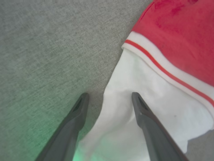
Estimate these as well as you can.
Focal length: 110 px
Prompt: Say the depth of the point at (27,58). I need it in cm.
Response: about 9.4 cm

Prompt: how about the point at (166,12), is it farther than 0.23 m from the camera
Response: nope

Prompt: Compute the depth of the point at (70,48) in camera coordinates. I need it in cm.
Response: about 10.1 cm

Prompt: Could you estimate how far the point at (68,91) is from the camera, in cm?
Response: about 10.1 cm

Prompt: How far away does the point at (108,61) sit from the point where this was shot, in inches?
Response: about 4.2 in

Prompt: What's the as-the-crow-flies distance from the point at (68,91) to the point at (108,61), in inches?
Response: about 1.8 in

